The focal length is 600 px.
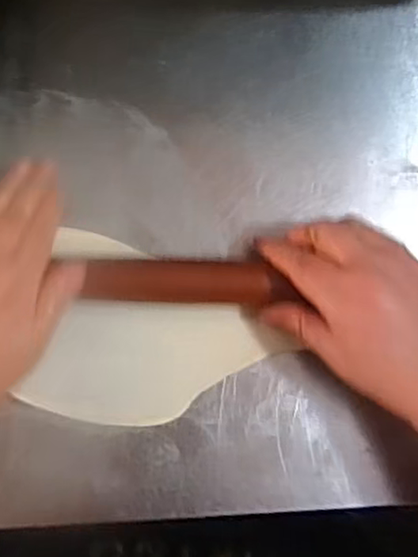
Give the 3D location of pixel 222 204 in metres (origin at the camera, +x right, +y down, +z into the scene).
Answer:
(0.009, -0.055, 0.430)

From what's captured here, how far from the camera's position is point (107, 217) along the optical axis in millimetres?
419

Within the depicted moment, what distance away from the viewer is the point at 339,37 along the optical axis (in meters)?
0.460

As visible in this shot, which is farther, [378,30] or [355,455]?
[378,30]

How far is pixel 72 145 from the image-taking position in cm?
42.4

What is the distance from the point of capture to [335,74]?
45.5cm

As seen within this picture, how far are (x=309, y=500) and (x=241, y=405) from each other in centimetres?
6.6

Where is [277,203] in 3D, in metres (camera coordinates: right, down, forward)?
(0.048, -0.056, 0.435)

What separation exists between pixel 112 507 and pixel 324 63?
341 mm

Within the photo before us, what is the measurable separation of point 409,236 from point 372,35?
6.39 inches

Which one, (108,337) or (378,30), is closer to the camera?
(108,337)

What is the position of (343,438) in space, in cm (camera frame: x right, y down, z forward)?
(8.2, 9.5, 41.6)

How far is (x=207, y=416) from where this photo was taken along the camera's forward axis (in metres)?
0.409

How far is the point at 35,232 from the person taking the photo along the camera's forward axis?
375 mm

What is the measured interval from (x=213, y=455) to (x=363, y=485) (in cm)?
9.4

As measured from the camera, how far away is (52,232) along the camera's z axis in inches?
14.88

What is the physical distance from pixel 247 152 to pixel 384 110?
0.112m

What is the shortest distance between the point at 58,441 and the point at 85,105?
22.9 centimetres

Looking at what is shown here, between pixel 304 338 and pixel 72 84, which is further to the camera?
pixel 72 84

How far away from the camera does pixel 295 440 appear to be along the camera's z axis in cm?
41.2

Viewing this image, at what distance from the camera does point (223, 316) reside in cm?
41.6
